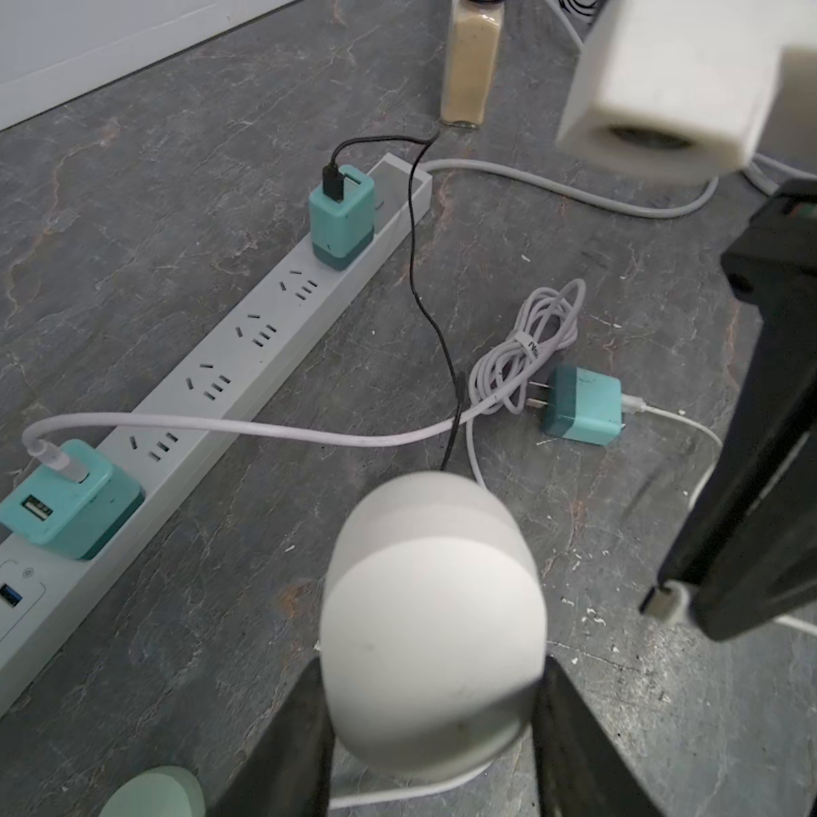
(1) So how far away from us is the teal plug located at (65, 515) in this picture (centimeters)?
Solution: 18.8
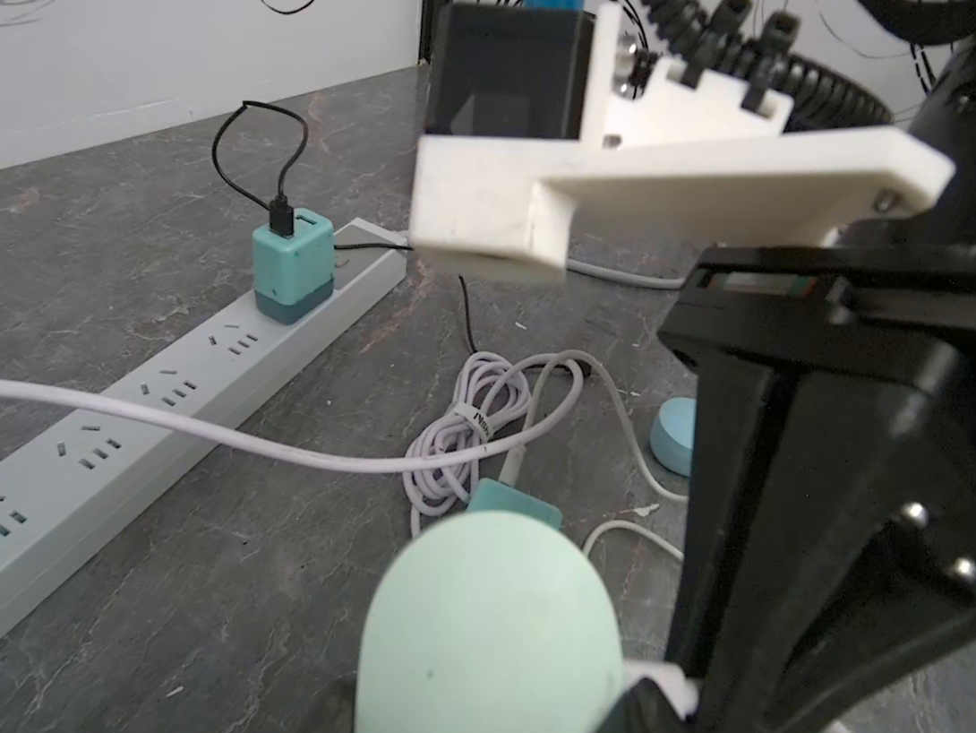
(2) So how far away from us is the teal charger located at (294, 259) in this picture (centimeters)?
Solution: 31.0
